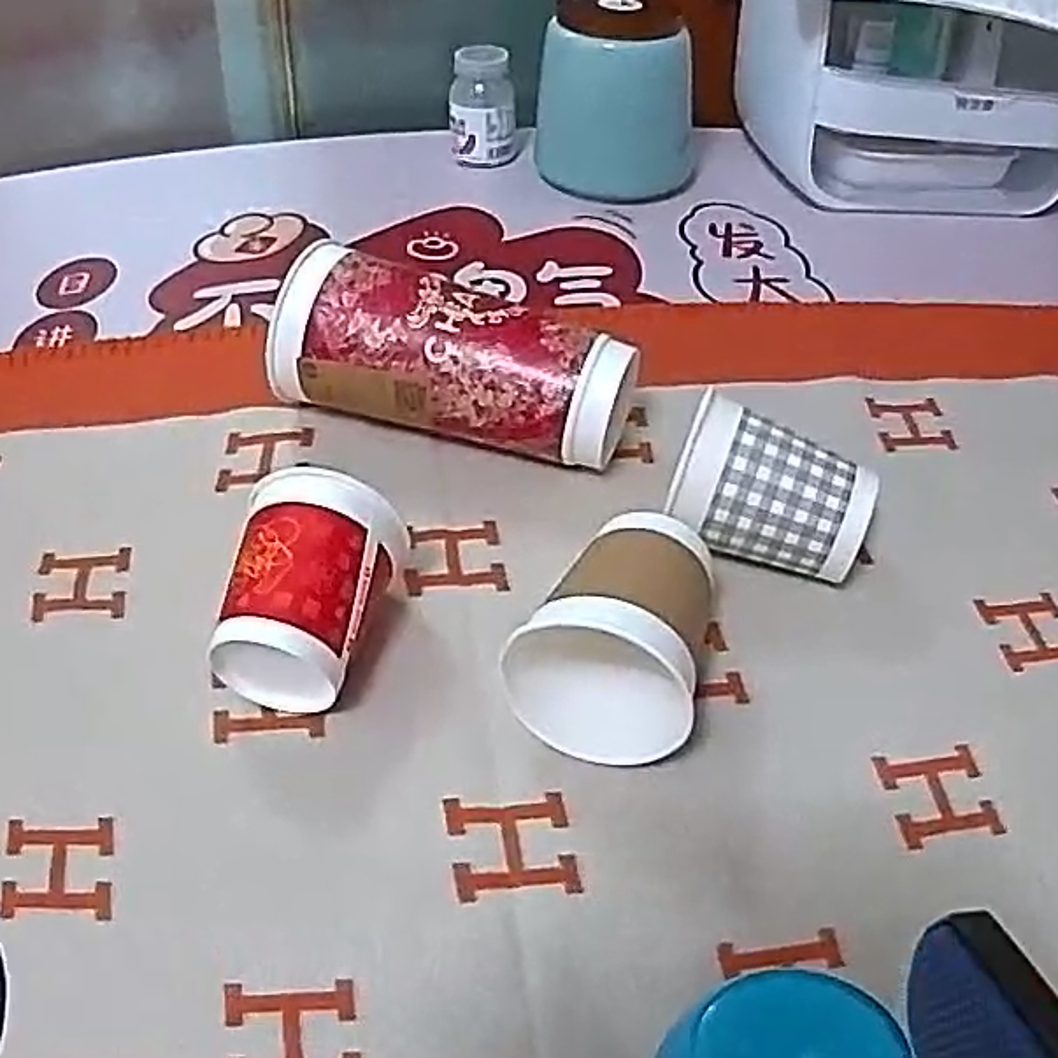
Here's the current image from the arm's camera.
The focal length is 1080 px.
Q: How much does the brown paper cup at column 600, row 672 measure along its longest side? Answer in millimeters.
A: Best guess, 101 mm.
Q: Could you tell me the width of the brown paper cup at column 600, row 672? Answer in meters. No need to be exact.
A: My estimate is 0.07 m.
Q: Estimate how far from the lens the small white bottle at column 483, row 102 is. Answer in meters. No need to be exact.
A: 0.74 m from the camera.
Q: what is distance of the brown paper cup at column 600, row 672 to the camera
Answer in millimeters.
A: The brown paper cup at column 600, row 672 sits about 409 mm away.
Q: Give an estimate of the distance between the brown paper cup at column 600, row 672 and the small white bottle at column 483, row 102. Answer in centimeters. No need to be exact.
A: roughly 53 cm
